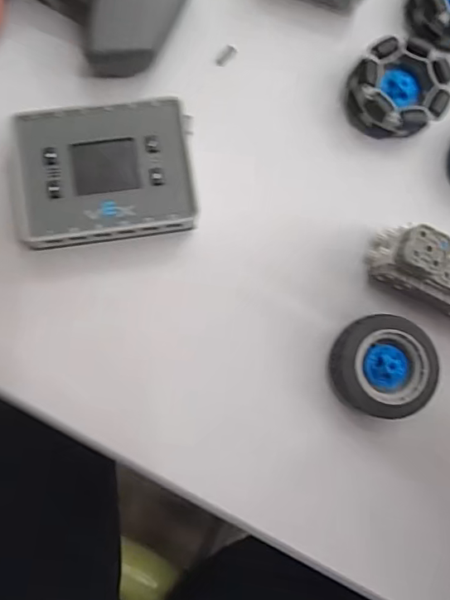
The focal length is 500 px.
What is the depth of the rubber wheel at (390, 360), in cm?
30.4
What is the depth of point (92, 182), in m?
0.282
